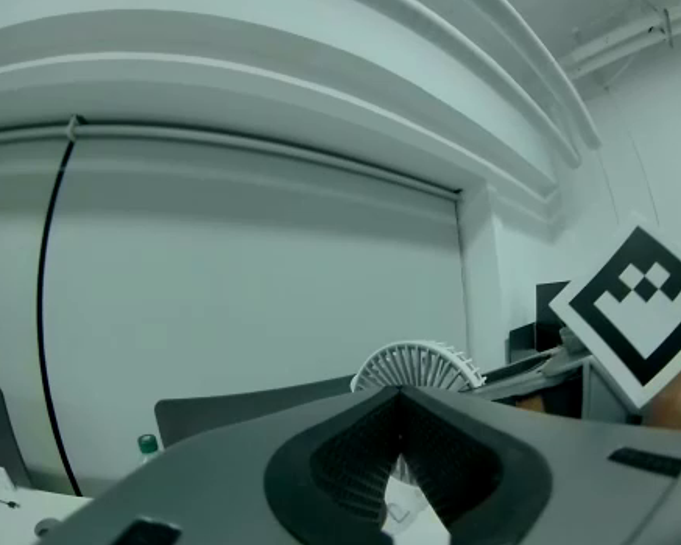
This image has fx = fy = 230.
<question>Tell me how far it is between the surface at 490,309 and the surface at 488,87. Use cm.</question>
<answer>around 137.1 cm</answer>
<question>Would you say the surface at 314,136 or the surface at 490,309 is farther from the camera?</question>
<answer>the surface at 490,309</answer>
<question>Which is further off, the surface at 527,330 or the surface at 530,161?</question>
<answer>the surface at 530,161</answer>
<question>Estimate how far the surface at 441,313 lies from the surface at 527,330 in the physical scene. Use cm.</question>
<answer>around 47.9 cm</answer>
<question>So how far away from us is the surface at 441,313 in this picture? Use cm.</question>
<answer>around 103.9 cm</answer>
